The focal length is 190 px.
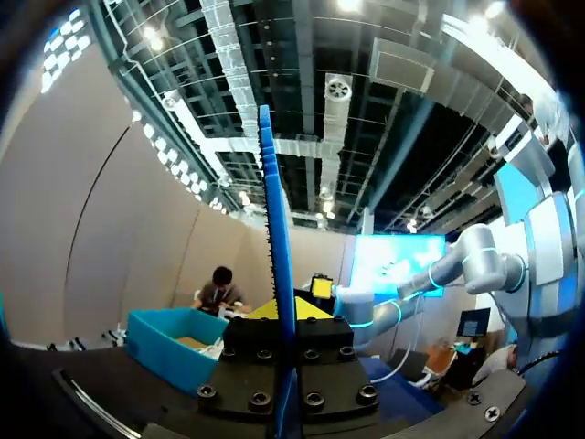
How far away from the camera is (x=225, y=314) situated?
5.565ft

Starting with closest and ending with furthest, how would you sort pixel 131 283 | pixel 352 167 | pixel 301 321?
pixel 301 321
pixel 131 283
pixel 352 167

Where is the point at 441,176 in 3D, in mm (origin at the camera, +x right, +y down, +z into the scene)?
(5629, -1789, 5421)

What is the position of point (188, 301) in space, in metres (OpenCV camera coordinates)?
(-1.355, 1.025, 2.166)

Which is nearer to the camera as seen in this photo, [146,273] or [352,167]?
[146,273]

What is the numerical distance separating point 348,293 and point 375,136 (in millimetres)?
6569

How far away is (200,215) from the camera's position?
2.370 meters

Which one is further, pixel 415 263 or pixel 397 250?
pixel 397 250

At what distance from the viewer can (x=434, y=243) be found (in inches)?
62.80

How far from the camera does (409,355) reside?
1067 mm

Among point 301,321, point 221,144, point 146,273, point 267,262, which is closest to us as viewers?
point 301,321

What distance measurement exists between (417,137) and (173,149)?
9.080 metres

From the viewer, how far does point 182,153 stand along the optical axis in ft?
22.783

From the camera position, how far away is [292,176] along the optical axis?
8.185 m

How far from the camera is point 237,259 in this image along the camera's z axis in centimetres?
266.7

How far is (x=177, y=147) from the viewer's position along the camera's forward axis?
672.6 centimetres

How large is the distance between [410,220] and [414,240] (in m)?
7.369

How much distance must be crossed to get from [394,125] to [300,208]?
5.948m

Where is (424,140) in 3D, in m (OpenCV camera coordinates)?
(4.294, -2.688, 4.689)

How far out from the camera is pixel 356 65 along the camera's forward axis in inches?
150.72

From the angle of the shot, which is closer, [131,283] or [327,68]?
[131,283]

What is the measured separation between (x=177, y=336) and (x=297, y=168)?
776.4 centimetres

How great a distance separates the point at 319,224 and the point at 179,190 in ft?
26.599
